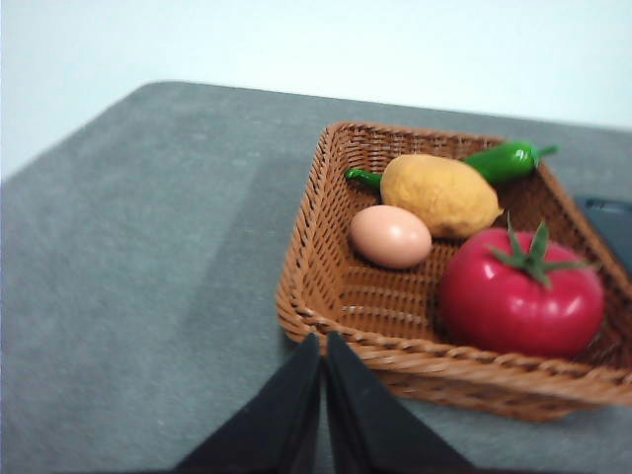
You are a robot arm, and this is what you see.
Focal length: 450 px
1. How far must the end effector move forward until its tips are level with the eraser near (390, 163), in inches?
No eraser visible.
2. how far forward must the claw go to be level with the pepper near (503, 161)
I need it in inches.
10.7
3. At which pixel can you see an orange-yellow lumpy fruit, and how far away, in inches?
(441, 195), 13.1 inches
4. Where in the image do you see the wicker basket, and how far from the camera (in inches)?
(326, 296), 10.8 inches
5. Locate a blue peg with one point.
No blue peg visible.
